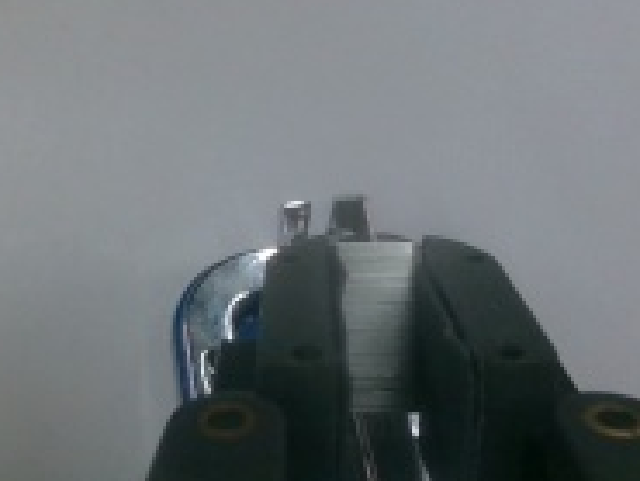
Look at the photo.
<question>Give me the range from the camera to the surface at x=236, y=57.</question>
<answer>The distance between the lens and the surface at x=236, y=57 is 18.8 cm.</answer>
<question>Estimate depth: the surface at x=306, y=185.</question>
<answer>The surface at x=306, y=185 sits 17.3 cm from the camera.</answer>
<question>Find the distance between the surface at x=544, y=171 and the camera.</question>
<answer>The distance from the camera to the surface at x=544, y=171 is 17.8 cm.</answer>
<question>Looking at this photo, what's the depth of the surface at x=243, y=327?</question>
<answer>From where the picture was taken, the surface at x=243, y=327 is about 13.2 cm away.</answer>
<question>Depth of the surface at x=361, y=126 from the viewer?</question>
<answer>The surface at x=361, y=126 is at a depth of 18.1 cm.</answer>
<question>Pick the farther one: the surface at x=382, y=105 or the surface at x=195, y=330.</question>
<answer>Depth comparison of the surface at x=382, y=105 and the surface at x=195, y=330: the farther is the surface at x=382, y=105.</answer>
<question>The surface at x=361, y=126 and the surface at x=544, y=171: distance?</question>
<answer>The vector from the surface at x=361, y=126 to the surface at x=544, y=171 has a length of 4.4 cm.</answer>
